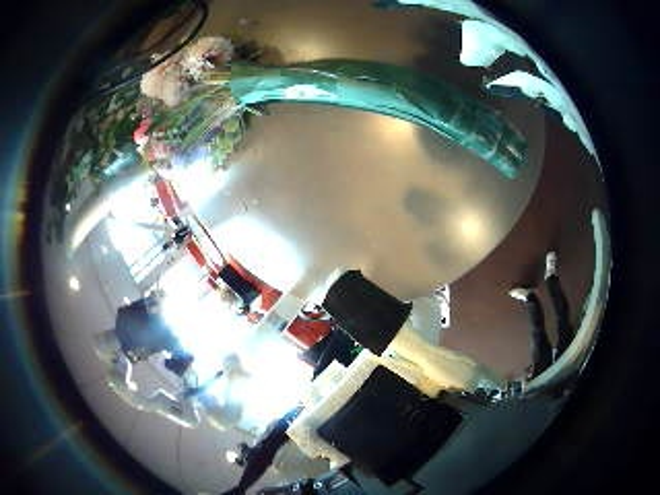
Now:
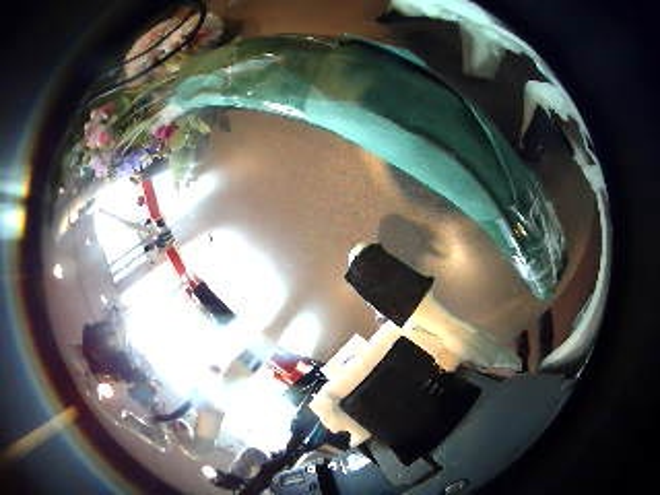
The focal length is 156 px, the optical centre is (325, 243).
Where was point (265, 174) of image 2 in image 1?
[294, 148]
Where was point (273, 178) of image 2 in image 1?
[300, 150]
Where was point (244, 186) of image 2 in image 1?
[279, 158]
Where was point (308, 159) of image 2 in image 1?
[321, 138]
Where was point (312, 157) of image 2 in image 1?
[323, 136]
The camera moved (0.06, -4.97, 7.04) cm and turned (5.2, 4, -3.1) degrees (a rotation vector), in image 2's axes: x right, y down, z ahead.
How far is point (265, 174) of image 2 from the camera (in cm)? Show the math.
In image 1: (294, 148)
Lens distortion: too large to triangulate
Depth by eye: about 10.1 cm
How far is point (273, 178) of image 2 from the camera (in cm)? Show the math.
In image 1: (300, 150)
Lens distortion: too large to triangulate
Depth by eye: about 9.9 cm
